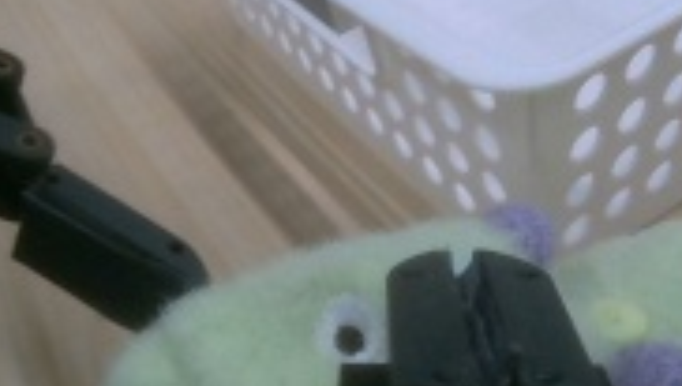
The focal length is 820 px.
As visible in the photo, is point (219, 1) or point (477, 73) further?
point (219, 1)

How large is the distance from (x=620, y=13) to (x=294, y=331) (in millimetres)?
242

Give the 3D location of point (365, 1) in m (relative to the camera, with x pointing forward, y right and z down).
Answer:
(0.197, 0.006, -0.045)

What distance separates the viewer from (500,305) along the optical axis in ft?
0.291

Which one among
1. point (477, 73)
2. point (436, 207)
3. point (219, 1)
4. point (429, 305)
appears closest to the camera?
point (429, 305)

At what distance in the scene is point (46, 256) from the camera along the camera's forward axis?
0.173 meters

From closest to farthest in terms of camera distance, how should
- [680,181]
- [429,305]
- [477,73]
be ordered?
[429,305] < [477,73] < [680,181]

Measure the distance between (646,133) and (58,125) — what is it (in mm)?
226

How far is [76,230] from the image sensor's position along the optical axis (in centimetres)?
16.6

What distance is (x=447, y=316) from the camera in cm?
8.9

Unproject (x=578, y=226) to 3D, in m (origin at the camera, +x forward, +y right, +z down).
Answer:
(0.214, 0.064, 0.009)

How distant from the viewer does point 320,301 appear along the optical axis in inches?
4.89

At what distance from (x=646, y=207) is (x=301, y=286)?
0.137 meters

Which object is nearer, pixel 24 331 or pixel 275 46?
pixel 24 331

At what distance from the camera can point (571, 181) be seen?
198 mm

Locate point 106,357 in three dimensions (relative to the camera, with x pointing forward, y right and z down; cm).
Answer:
(24.3, -6.9, 4.9)

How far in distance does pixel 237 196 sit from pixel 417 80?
0.092 meters

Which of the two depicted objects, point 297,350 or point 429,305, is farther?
point 297,350

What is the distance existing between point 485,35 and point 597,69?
0.495ft

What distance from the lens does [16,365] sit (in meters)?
0.248

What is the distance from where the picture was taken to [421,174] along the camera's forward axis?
0.828 feet

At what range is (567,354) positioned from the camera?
0.255 ft

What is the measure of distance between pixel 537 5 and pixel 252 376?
0.250m
